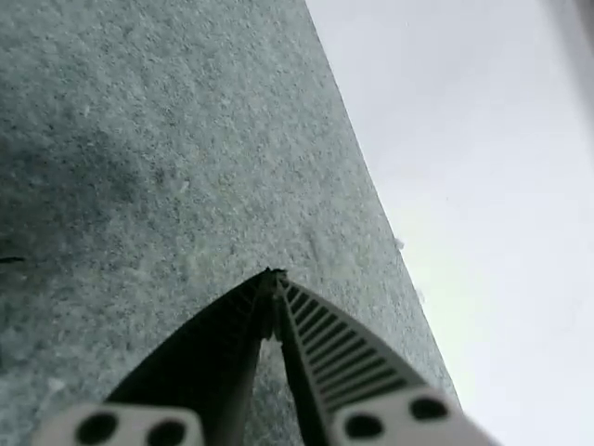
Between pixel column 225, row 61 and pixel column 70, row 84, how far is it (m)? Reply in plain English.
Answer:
Between pixel column 70, row 84 and pixel column 225, row 61, the distance is 0.13 m.
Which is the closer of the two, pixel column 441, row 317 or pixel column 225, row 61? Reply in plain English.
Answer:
In the depth comparison of pixel column 441, row 317 and pixel column 225, row 61, the closer one is pixel column 225, row 61.
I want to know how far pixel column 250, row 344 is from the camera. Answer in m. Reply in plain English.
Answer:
Pixel column 250, row 344 sits 0.10 m from the camera.
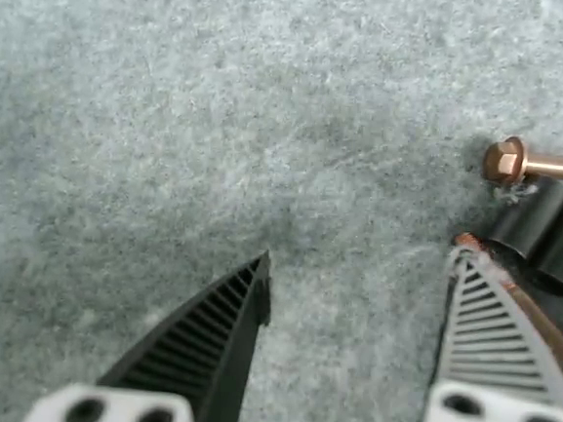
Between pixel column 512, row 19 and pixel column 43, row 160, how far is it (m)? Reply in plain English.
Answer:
Between pixel column 43, row 160 and pixel column 512, row 19, the distance is 0.22 m.
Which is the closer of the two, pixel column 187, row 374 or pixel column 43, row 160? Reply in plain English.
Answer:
In the depth comparison of pixel column 187, row 374 and pixel column 43, row 160, the closer one is pixel column 187, row 374.
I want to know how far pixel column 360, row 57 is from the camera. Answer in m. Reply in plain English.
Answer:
Pixel column 360, row 57 sits 0.20 m from the camera.
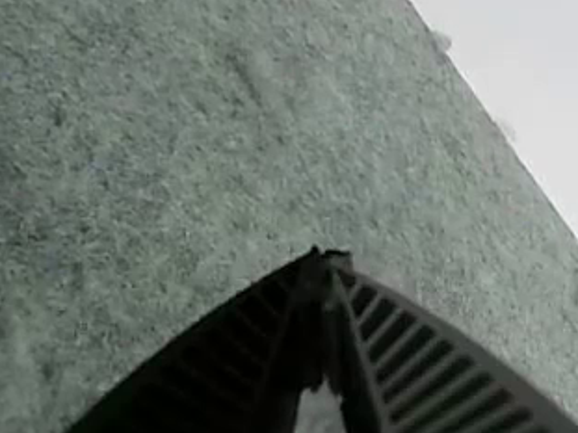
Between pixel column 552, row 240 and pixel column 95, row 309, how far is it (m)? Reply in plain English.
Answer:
Between pixel column 95, row 309 and pixel column 552, row 240, the distance is 0.30 m.
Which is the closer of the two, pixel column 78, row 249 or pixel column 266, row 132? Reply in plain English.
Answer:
In the depth comparison of pixel column 78, row 249 and pixel column 266, row 132, the closer one is pixel column 78, row 249.
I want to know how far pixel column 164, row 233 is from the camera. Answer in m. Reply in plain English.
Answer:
Pixel column 164, row 233 sits 0.25 m from the camera.
